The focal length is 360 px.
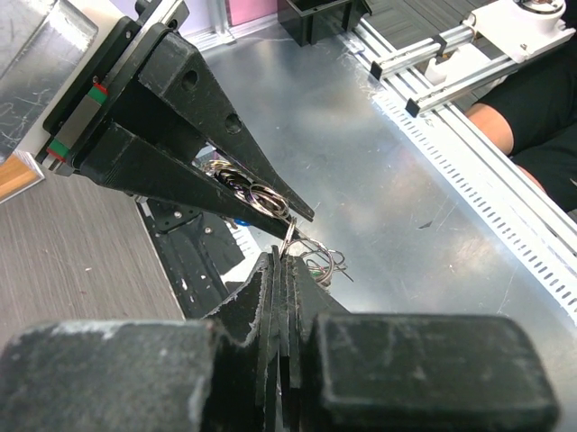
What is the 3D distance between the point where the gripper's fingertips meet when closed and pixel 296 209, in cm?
5.5

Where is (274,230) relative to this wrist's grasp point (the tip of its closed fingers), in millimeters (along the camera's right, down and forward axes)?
(-5, -11, 45)

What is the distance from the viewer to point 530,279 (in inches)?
20.46

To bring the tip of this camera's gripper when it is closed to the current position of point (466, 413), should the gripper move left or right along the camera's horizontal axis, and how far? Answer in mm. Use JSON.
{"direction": "right", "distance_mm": 18}

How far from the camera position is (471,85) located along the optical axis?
0.667m

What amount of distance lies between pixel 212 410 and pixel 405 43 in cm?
227.5

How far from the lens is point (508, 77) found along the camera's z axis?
743 millimetres

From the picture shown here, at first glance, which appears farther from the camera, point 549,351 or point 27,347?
point 549,351

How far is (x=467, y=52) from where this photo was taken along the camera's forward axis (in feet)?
2.428

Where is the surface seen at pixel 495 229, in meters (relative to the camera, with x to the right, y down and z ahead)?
(0.326, 0.019, 0.556)

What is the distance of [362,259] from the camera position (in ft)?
1.737

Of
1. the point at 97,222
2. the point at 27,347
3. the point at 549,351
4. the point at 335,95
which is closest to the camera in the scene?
the point at 27,347

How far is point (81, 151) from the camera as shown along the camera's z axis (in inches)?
4.82

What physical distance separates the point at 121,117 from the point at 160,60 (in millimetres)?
25

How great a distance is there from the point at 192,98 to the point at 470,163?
59.5cm

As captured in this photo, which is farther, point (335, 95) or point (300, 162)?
point (335, 95)

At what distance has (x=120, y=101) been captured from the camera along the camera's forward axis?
0.124 meters

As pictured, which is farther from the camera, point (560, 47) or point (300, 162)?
point (560, 47)

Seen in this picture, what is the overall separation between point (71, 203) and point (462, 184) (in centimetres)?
64.3

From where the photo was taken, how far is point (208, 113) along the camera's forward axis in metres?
0.145

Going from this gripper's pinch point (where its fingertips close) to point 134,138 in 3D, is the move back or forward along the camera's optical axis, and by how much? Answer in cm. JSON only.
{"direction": "back", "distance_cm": 2.5}

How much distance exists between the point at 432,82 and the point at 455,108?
0.079 m

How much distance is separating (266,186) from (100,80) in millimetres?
85

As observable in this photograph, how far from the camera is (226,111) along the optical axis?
0.151 meters

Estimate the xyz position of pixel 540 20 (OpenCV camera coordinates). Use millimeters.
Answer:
(470, -371, 656)

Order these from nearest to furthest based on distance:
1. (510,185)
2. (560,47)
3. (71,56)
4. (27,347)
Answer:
(27,347) < (71,56) < (510,185) < (560,47)

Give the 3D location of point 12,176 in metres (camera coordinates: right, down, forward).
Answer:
(-0.454, -0.067, 0.573)
